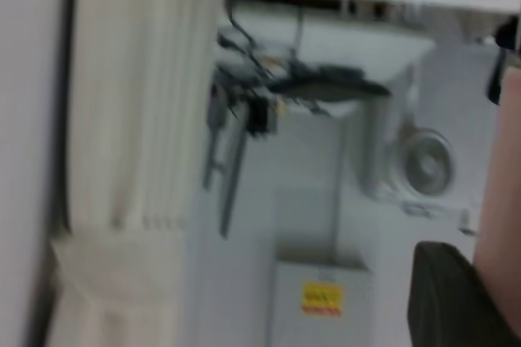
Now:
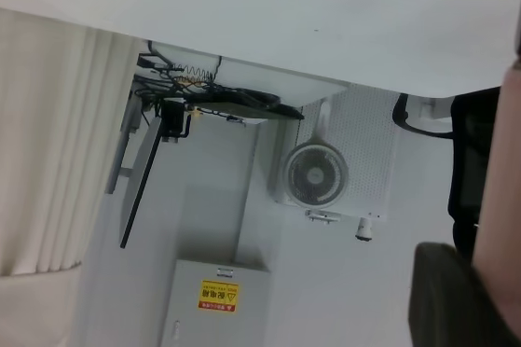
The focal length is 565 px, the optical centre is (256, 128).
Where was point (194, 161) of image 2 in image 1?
[283, 164]
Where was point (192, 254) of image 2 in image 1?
[290, 257]
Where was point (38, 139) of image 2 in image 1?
[135, 92]
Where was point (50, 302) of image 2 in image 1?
[159, 254]
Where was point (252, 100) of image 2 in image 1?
[336, 84]
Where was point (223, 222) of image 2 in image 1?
[318, 223]
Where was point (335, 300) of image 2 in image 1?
hidden
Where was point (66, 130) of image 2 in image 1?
[160, 83]
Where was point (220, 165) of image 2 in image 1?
[310, 165]
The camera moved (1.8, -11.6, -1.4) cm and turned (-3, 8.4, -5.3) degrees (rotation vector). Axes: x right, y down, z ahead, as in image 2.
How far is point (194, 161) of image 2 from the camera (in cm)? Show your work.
In image 1: (283, 164)
Lens distortion: small
Corrected for the turn = (283, 164) rotated by (3, -8.4, 5.3) degrees = (198, 133)
Shift in y = 133 − 161 = -28 px
Pixels from centre = 133 − 128 = 5 px
Depth = (focal length × move down − pixels from centre × move ahead) / shift = (565 × (-11.6) − 5 × (-1.4)) / (-28) = (-6554 − (-7)) / (-28) = -6547 / (-28) = 233.8 cm
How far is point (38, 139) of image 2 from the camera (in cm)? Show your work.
In image 1: (135, 92)
Lens distortion: small
Corrected for the turn = (135, 92) rotated by (3, -8.4, 5.3) degrees = (50, 44)
Shift in y = 44 − 139 = -95 px
Pixels from centre = 44 − 128 = -84 px
Depth = (focal length × move down − pixels from centre × move ahead) / shift = (565 × (-11.6) − (-84) × (-1.4)) / (-95) = (-6554 − 117.6) / (-95) = -6671.6 / (-95) = 70.2 cm
